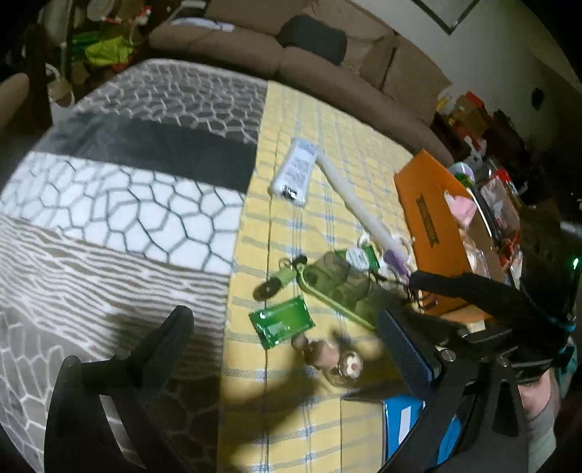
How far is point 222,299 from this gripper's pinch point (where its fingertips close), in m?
0.07

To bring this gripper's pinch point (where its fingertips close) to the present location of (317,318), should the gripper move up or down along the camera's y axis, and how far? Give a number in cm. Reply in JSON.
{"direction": "down", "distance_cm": 3.5}

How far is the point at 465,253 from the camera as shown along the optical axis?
22.5cm

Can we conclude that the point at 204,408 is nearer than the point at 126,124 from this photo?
Yes

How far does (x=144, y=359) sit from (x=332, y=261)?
0.15m

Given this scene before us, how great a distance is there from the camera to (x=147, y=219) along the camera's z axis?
0.17 m

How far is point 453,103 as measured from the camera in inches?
51.52

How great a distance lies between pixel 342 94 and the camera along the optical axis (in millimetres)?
817

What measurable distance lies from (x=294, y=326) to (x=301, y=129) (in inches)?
12.52

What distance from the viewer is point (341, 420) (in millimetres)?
153

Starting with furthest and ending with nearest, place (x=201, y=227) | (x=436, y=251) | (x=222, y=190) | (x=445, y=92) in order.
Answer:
(x=445, y=92) → (x=436, y=251) → (x=222, y=190) → (x=201, y=227)

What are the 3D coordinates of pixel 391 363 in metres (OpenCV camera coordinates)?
(0.117, 0.134, 0.203)

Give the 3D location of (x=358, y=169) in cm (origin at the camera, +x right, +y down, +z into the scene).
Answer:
(12.6, -12.8, 36.5)

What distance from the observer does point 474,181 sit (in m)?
0.52

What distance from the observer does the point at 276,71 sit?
2.410 ft

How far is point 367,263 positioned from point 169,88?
41.5cm

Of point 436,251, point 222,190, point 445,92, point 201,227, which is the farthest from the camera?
point 445,92

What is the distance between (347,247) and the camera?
0.844 feet

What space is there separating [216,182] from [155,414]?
224mm

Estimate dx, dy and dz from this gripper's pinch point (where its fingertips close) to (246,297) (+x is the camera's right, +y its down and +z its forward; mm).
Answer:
(-33, 11, 49)

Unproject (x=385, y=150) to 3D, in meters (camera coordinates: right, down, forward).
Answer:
(0.244, -0.225, 0.478)

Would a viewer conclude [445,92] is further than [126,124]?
Yes

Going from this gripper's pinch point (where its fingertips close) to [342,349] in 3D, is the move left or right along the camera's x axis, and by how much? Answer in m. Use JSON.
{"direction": "right", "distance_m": 0.053}

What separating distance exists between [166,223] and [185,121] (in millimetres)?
169

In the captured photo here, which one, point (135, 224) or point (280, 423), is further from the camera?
point (135, 224)

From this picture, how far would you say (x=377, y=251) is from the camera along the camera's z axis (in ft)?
0.91

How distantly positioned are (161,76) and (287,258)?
41.3 cm
